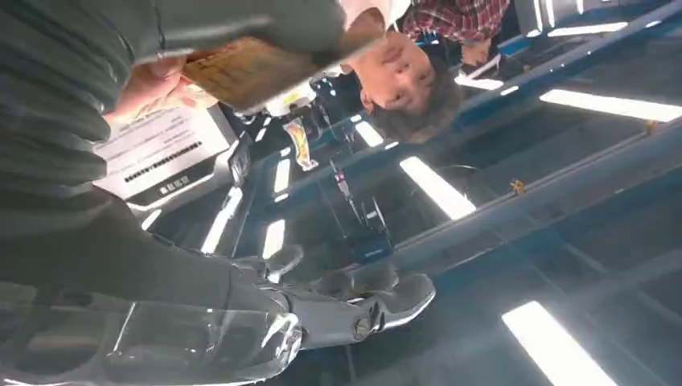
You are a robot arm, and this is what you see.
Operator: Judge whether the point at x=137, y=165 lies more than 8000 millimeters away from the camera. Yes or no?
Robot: No.
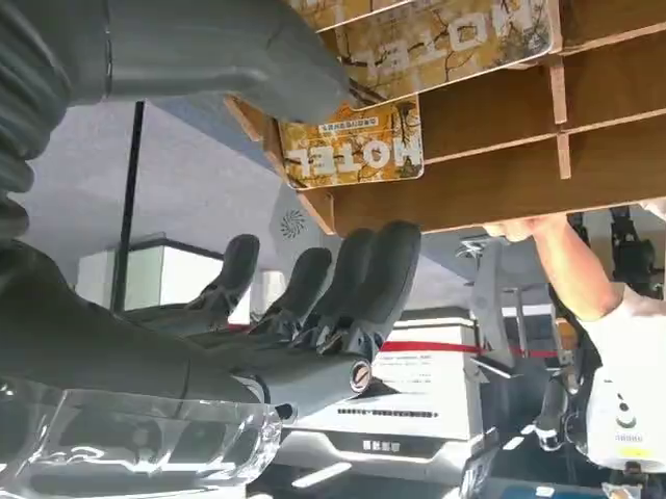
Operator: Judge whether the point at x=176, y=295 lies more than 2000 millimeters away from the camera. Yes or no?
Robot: Yes.
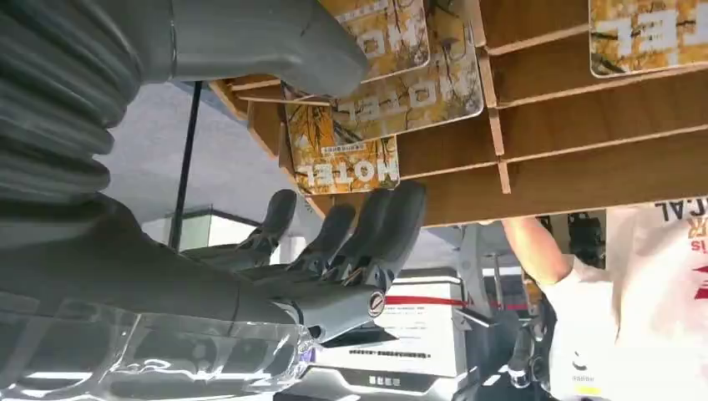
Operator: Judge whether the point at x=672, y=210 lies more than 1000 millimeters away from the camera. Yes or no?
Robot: No.
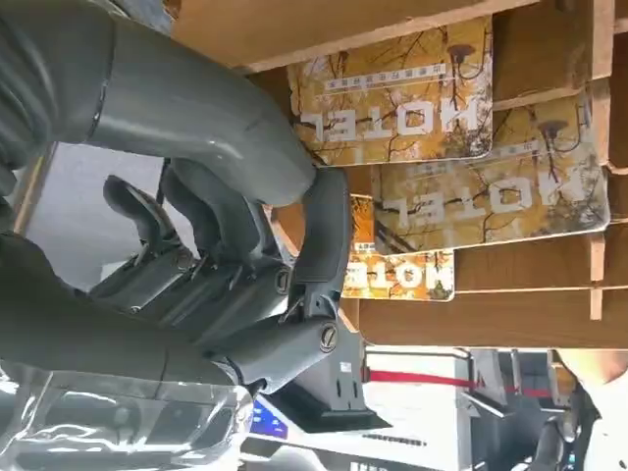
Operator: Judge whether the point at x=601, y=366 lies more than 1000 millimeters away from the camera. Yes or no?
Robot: No.
